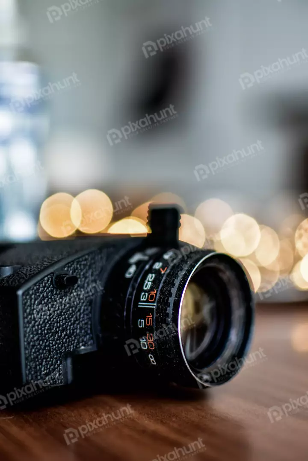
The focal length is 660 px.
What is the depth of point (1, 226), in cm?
35.3
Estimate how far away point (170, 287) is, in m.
0.28
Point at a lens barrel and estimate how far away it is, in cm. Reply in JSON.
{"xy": [167, 319], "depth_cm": 28.0}
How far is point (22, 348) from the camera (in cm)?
27.3
